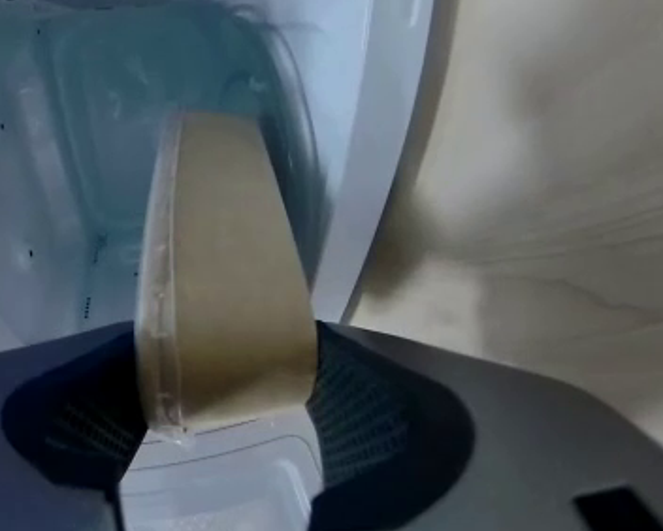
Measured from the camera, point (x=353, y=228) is 0.155 m away.
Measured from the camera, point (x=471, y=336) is 0.151 m away.
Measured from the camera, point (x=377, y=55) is 0.094 m away.
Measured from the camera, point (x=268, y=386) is 0.090 m away.
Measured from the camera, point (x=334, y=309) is 0.204 m away.
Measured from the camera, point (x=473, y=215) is 0.133 m away.
